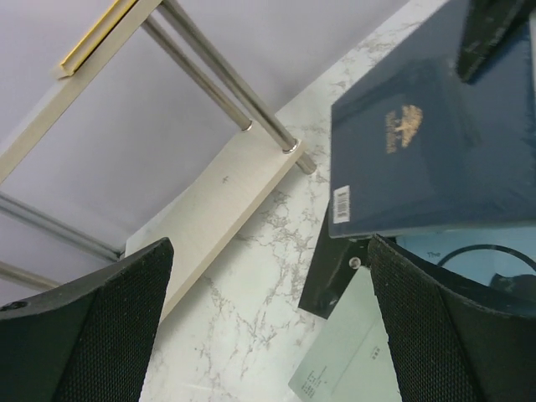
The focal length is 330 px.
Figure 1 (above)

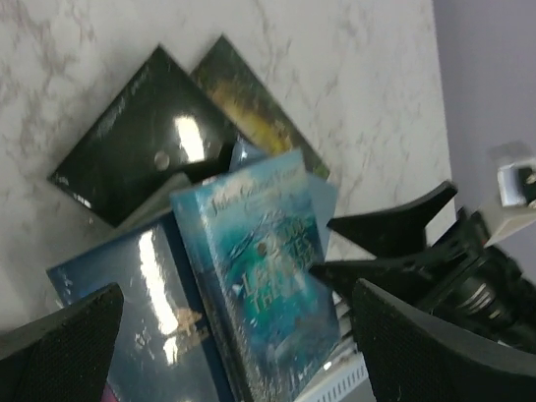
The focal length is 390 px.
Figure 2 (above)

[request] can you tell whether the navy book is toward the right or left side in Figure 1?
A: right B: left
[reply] A
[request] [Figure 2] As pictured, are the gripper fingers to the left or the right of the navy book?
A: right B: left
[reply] A
